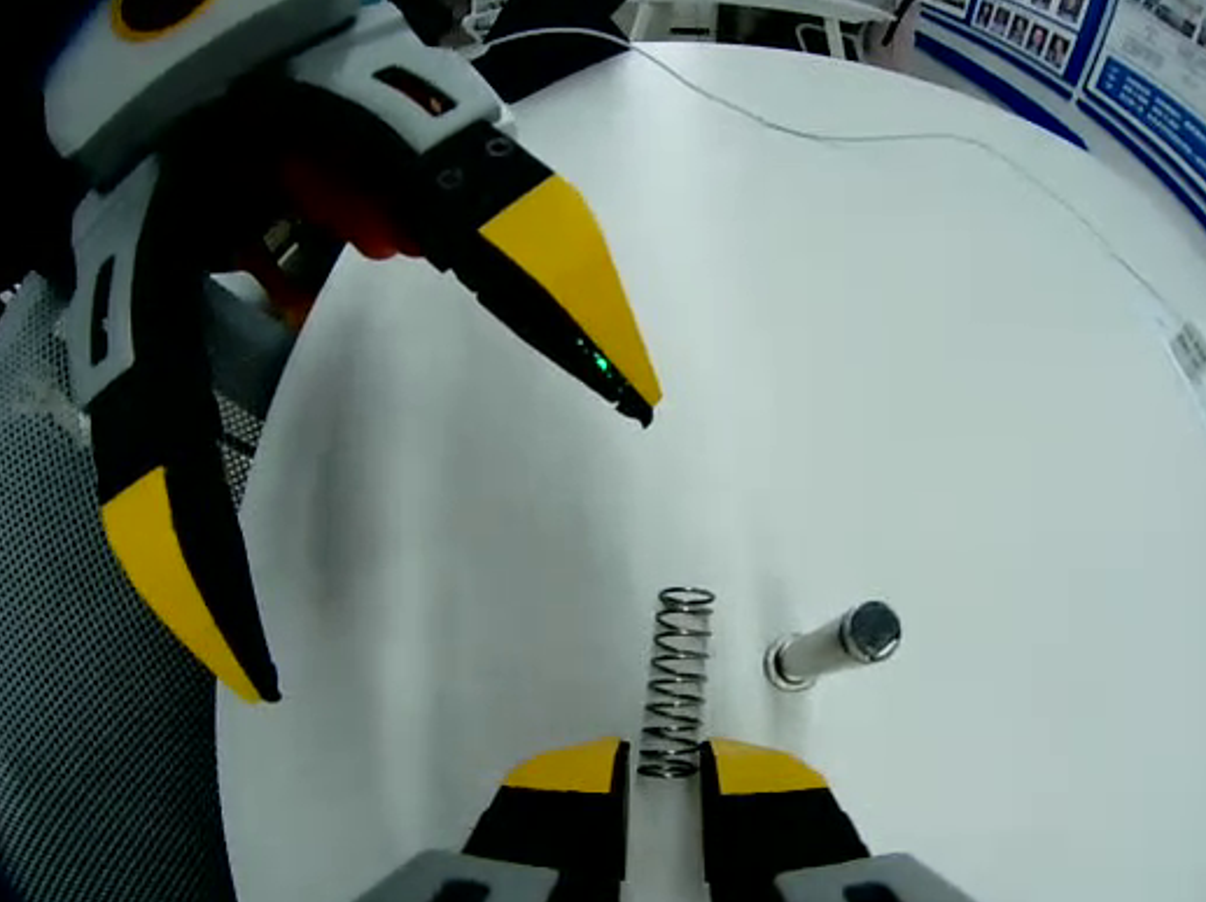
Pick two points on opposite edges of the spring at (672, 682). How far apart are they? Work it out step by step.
Actual size ≈ 1.5 cm
Edges: (648, 680), (704, 685)
Size in the image = √((704 - 648)² + (685 - 680)²) = 56 px
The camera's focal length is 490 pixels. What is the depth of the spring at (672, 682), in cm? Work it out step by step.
Distance = focal length · actual size / size in the image = 490 · 1.5 / 56 = 13.1 cm
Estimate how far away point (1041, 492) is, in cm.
15.7
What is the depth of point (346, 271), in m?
0.203
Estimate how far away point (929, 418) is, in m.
0.168
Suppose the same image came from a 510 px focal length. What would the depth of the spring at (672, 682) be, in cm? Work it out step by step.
Distance = focal length · actual size / size in the image = 510 · 1.5 / 56 = 13.7 cm
